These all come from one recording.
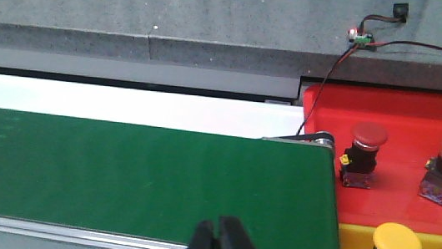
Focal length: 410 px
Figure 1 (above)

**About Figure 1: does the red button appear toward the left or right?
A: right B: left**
A

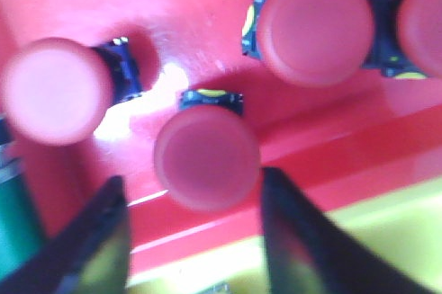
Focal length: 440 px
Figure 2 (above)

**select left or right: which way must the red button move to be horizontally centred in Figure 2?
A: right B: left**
A

